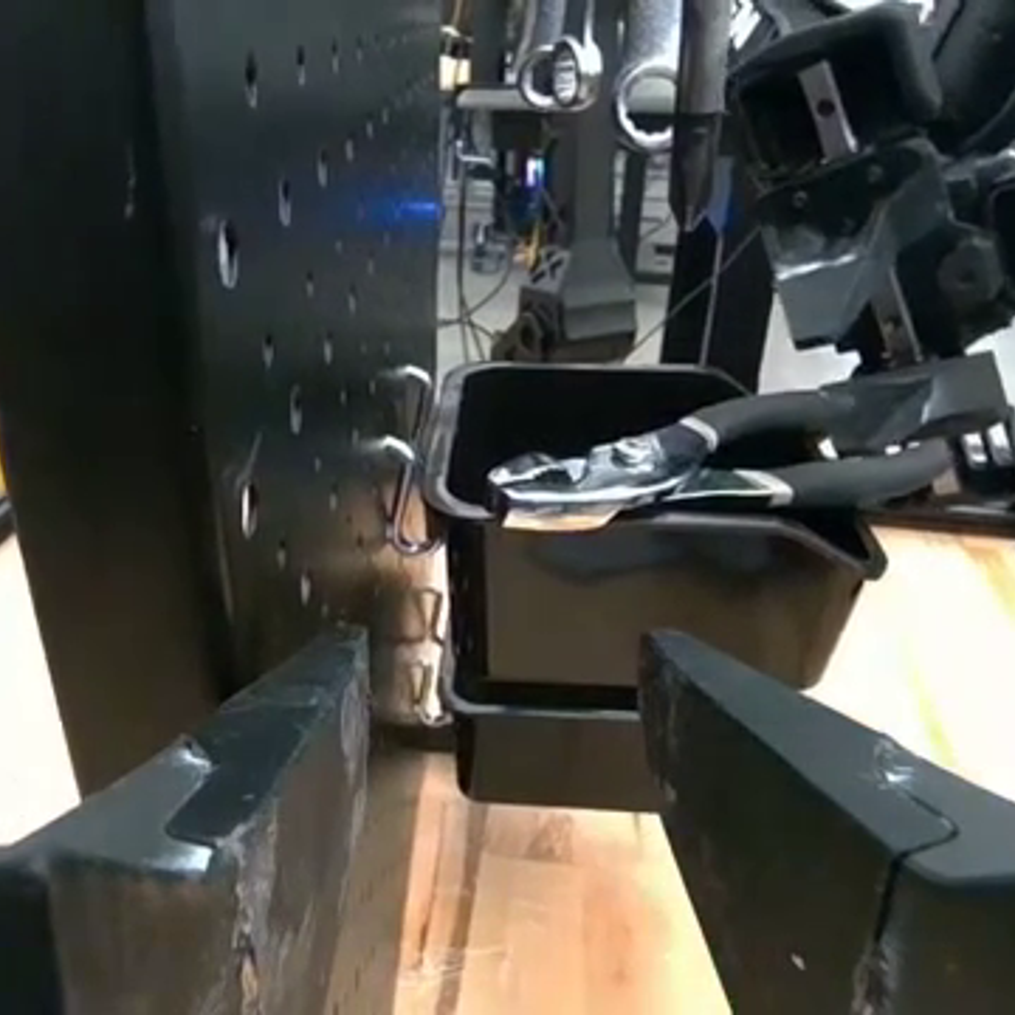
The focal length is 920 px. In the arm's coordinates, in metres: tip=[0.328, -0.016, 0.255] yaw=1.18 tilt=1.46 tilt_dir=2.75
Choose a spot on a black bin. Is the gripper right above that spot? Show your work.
Black bin: pixel (652, 610)
Going straight down, the gripper lands: below the picture
Offset right in the picture ~ 0.048 m
Offset up in the picture ~ 0.110 m
Picture right, in the arm's axes = (cos(yaw), sin(yaw)) = (cos(1.18), sin(1.18)) = (0.381, 0.925)
Picture up, in the arm's axes = (-sin(yaw), cos(yaw)) = (-0.925, 0.381)
Move = offset right * picture right + offset up * picture up = 0.048 * (0.381, 0.925) + 0.110 * (-0.925, 0.381) = (-0.083, 0.086) m
Target = tip + move = (0.328, -0.016) + (-0.083, 0.086) = (0.245, 0.070) m
Length of the move = sqrt((-0.083)**2 + 0.086**2) = 0.120 m
Lined up (within 0.02 m)? 0.120 >= 0.02, so no
